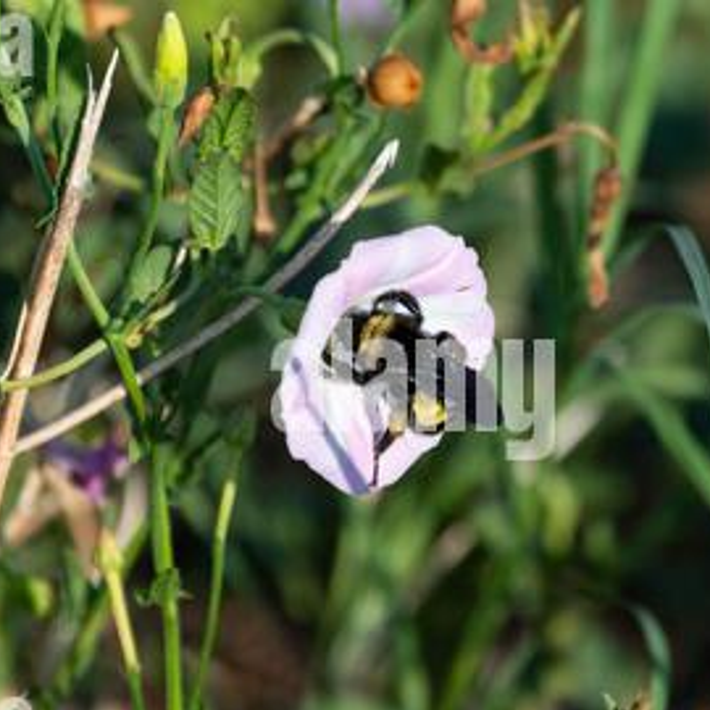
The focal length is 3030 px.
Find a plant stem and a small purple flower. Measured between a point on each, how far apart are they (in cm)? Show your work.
Plant stem: at (169, 616), depth ≈ 28.6 cm
Small purple flower: at (356, 406), depth ≈ 28.2 cm
Difference across the image ≈ 2.7 cm
Depth difference = 28.6 - 28.2 = 0.4 cm
Total distance = sqrt(difference across the image^2 + depth difference^2) = sqrt(2.7^2 + 0.4^2) = 2.7 cm
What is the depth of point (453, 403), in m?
0.28
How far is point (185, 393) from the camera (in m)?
0.29
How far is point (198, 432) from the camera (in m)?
0.29
